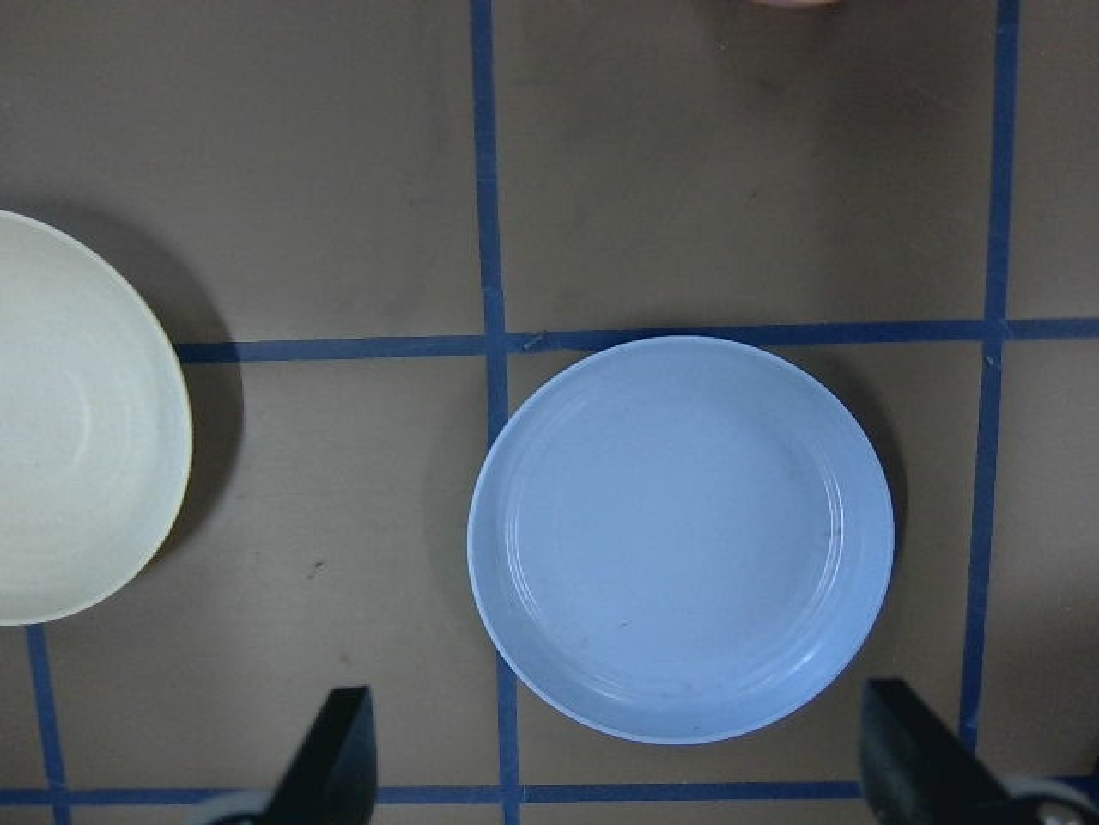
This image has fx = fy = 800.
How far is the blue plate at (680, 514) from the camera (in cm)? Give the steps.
Physical span ≈ 20.2 cm
Edge pixels: (469, 540), (892, 540)
Span in pixels = 892 − 469 = 423 px
Depth = focal length × physical span ÷ span in pixels = 800 × 20.2 ÷ 423 = 38.2 cm
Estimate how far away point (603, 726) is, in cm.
39.6
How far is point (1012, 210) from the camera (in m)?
0.371
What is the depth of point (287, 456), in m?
0.401
